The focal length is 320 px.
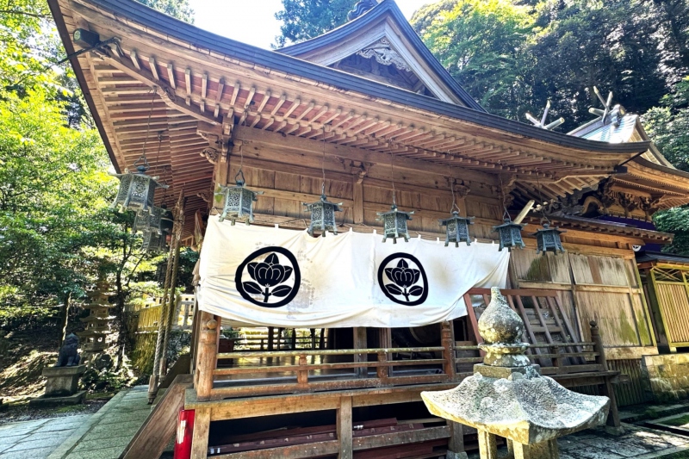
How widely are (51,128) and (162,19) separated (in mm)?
12920

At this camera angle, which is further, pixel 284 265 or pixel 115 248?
pixel 115 248

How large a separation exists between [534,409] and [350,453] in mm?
3432

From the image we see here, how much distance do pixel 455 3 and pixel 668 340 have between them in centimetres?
3290

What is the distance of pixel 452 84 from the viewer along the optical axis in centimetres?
794

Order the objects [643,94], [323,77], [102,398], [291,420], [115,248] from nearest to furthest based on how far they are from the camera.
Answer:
[323,77], [291,420], [102,398], [115,248], [643,94]

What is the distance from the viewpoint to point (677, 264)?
30.4 feet

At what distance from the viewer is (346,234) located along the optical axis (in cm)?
523

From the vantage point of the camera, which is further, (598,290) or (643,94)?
(643,94)

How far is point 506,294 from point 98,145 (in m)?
16.3

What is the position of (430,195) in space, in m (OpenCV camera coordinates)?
(1.73, -0.68, 6.44)

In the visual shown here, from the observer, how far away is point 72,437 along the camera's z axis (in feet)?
20.5

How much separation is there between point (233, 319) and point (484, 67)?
1040 inches

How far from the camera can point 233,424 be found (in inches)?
201

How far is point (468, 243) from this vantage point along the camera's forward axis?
5457 millimetres

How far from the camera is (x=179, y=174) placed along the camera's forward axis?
6.58 m

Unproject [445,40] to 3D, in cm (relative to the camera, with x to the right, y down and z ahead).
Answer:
(822, -1532, 2595)

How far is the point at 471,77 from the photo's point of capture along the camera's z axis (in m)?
24.4

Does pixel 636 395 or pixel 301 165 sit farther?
pixel 636 395

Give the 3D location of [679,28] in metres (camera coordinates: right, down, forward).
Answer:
(22.73, -13.60, 21.66)

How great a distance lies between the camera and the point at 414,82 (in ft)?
25.3

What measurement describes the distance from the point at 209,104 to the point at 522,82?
27468 millimetres

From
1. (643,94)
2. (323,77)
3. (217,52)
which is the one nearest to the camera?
(217,52)
